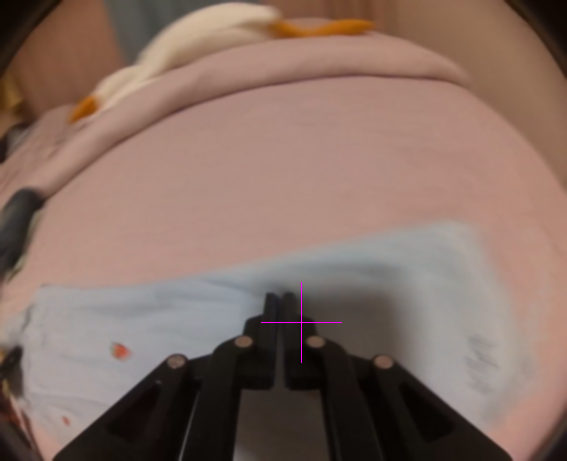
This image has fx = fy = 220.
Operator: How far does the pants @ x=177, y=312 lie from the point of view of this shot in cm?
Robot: 14.2
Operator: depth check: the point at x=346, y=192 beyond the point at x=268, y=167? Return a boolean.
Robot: false
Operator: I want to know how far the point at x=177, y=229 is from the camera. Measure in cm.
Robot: 17.5
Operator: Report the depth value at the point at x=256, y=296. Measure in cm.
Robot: 14.0
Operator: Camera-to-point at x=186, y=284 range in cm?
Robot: 14.8
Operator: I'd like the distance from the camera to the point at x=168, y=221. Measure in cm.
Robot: 18.2
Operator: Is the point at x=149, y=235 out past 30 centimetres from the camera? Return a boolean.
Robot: false
